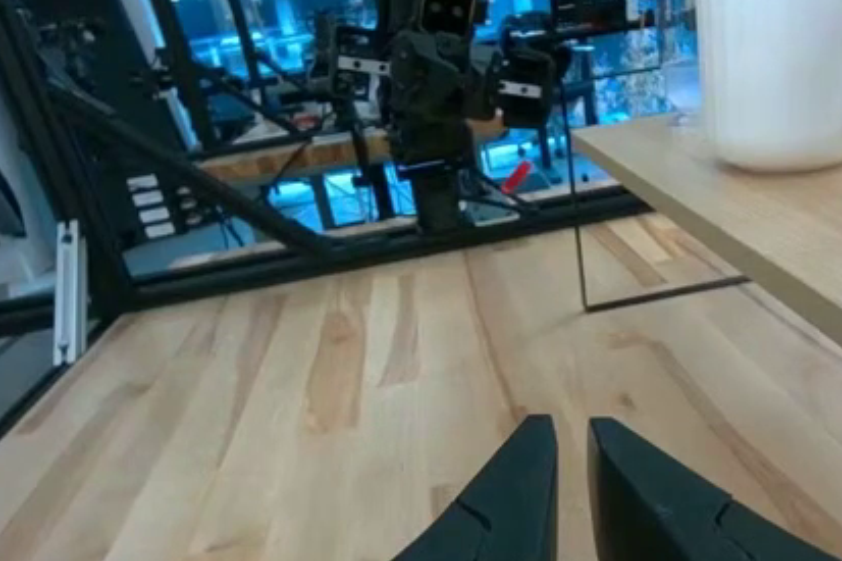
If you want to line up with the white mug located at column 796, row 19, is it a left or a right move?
right

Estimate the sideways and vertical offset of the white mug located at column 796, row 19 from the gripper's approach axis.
96 mm right, 80 mm up

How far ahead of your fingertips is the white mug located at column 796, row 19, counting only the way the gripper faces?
190 mm

